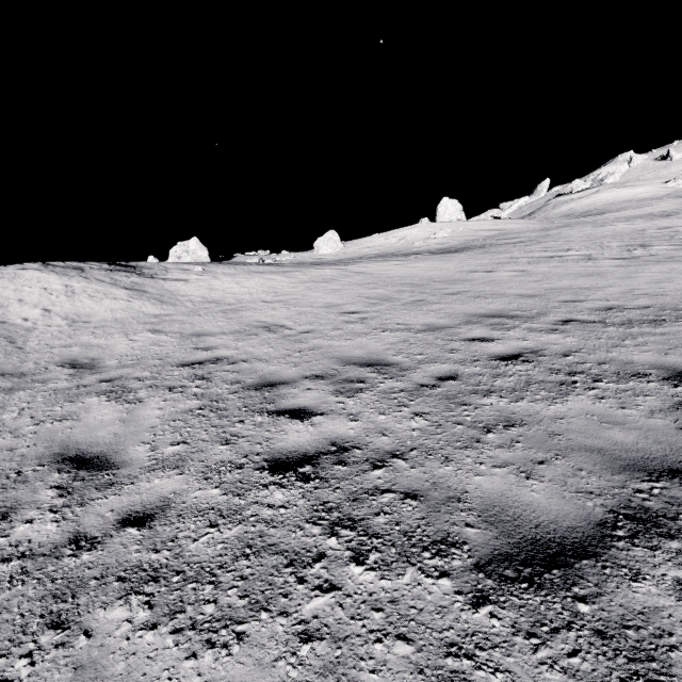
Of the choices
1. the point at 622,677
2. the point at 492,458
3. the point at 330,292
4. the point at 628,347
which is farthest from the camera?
the point at 330,292

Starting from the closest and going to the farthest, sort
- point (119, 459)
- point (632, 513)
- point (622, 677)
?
point (622, 677) → point (632, 513) → point (119, 459)

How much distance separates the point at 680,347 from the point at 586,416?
123 inches

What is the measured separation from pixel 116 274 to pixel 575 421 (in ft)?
60.2

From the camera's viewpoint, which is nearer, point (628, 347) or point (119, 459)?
point (119, 459)

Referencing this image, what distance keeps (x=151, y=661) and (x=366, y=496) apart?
1703 mm

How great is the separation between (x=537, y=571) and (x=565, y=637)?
377 millimetres

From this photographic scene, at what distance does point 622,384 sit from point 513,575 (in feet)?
11.8

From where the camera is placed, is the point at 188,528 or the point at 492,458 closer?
the point at 188,528

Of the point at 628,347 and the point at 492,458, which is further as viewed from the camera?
the point at 628,347

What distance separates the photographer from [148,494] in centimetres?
319

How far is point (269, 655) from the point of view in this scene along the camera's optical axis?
5.99 ft

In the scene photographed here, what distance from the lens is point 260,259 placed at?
30.5 metres

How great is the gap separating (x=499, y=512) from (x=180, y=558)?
2.41 metres

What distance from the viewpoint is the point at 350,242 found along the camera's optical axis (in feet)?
134

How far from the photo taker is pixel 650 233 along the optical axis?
2128 centimetres

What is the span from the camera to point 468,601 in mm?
1987

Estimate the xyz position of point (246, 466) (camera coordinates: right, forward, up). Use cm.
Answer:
(-97, 350, -129)

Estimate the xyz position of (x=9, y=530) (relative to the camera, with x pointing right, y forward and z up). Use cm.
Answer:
(-282, 290, -161)

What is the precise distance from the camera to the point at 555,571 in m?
2.10

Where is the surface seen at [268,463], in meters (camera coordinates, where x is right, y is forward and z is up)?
(-0.75, 3.53, -1.26)

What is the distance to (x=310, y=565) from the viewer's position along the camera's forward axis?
2340mm

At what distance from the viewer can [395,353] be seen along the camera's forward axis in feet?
21.1
